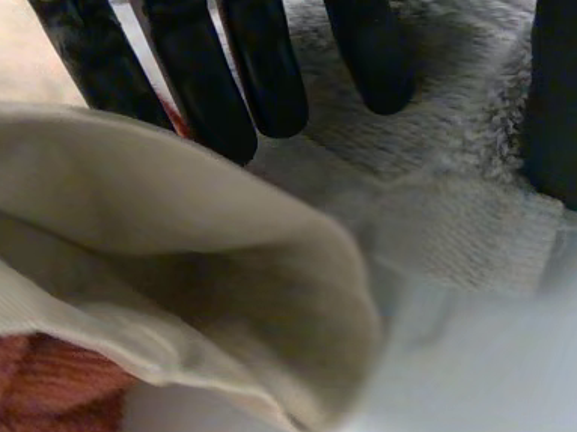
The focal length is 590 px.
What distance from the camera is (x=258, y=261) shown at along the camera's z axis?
0.416 ft

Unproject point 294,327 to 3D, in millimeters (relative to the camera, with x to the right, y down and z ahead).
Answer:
(1, 24, 129)

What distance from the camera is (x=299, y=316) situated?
12.8 cm

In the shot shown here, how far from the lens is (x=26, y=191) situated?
10.1 centimetres

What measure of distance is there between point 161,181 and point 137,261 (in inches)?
1.22

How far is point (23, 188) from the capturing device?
101 millimetres

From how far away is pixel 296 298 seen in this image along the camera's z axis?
0.419 feet

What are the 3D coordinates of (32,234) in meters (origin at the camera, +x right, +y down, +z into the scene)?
(-0.046, 0.003, 0.109)

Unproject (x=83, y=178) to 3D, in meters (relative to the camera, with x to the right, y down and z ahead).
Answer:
(-0.034, -0.006, 0.102)

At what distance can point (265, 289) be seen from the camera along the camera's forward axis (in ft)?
0.425

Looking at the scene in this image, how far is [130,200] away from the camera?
0.108 metres

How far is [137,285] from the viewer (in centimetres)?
12.6

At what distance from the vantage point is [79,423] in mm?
149
